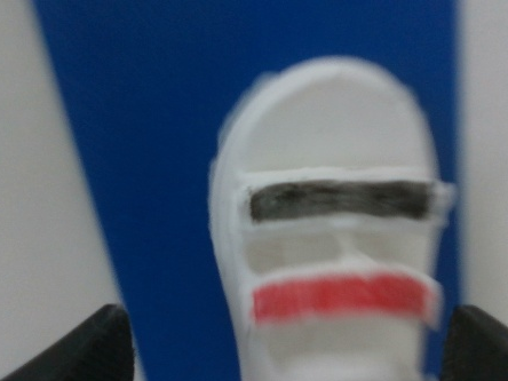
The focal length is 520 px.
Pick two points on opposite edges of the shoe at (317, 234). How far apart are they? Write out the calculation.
Real size ~ 7.5 cm
Edges: (211, 234), (439, 234)
Apparent size = 439 - 211 = 228 px
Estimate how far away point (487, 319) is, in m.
0.109
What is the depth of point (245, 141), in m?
0.154
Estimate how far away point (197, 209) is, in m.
0.162
